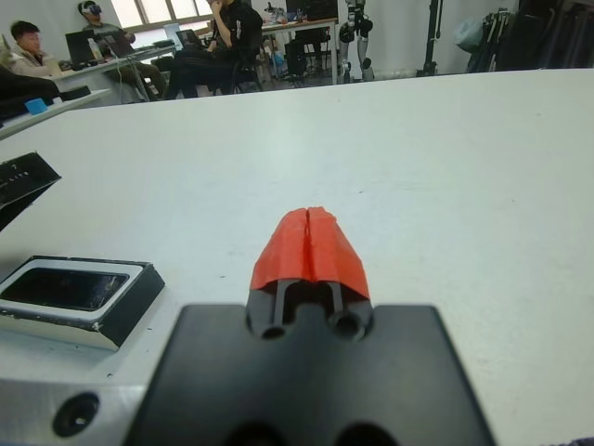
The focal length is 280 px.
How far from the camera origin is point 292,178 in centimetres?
27.9

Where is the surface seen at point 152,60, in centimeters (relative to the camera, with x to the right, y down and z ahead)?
(-142.6, -166.8, 254.9)

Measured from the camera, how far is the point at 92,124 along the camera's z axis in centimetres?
60.9

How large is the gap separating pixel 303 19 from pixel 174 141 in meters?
2.965

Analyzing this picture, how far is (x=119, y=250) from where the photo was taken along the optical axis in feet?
0.731

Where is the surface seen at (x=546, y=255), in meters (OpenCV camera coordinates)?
(0.141, 0.008, 0.161)

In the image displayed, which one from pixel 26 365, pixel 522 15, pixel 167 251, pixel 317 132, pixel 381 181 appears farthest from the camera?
pixel 522 15

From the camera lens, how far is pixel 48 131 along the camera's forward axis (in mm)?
610

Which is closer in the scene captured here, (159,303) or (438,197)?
(159,303)

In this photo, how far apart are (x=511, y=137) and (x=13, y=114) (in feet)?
4.198

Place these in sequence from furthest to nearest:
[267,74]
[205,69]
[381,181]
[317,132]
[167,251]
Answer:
[267,74]
[205,69]
[317,132]
[381,181]
[167,251]

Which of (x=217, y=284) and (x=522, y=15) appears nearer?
(x=217, y=284)

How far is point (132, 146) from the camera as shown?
1.430 ft

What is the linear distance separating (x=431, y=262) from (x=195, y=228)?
7.21 inches

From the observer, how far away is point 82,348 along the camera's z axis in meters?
0.153

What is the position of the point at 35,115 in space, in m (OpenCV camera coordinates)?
(-0.788, -0.364, 0.783)

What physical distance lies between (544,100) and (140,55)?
292.4 cm

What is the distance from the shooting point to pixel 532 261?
6.23 inches

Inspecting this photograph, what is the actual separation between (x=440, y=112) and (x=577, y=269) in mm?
297

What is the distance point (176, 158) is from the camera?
368mm

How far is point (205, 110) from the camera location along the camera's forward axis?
565 millimetres

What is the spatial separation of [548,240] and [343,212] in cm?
13.3

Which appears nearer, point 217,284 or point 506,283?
point 506,283
